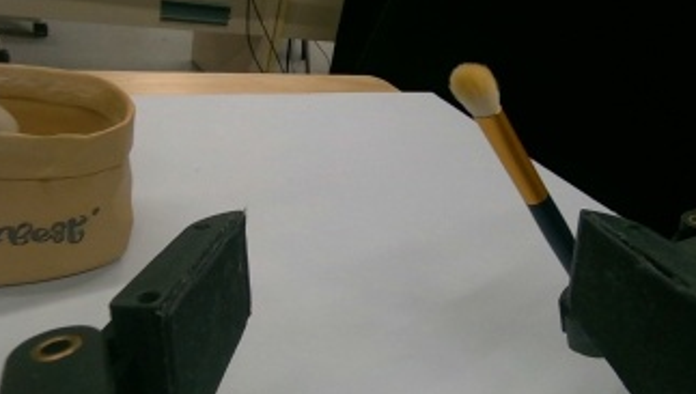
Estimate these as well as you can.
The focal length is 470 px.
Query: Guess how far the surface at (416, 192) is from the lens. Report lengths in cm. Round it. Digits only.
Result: 38
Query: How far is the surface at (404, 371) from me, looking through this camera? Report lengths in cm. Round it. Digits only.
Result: 23
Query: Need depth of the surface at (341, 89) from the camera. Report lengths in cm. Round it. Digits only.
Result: 60
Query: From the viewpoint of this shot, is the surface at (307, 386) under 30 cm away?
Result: Yep.
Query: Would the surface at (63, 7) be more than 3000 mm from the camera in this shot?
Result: Nope.
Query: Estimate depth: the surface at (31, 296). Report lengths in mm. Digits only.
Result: 211
